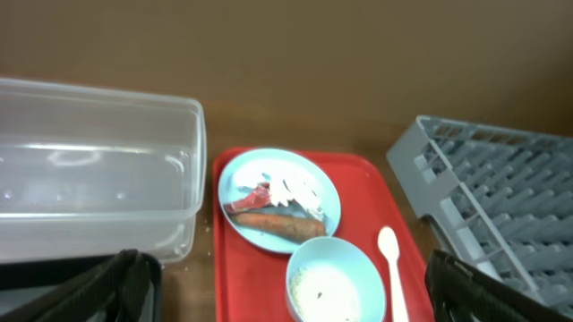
What is the depth separation between the black tray at (36, 273) and the spot at (313, 21), the farther of the two? Tell me briefly.
Answer:
It's 8.4 in farther away.
Guess how far the spot at (164, 179) is from the lens. Tell me briefly.
Answer:
I'd estimate 16.2 in.
How far is the spot at (508, 293) from where the picture was taken? Tell me briefly.
Answer:
2.5 in or so.
Is the spot at (449, 210) in front of the spot at (86, 97), as seen from the camera?
Answer:
no
Judging from the image, how far is the spot at (313, 21) from the black tray at (36, 273)? Tell me briefly.
Answer:
Approximately 19.5 in.
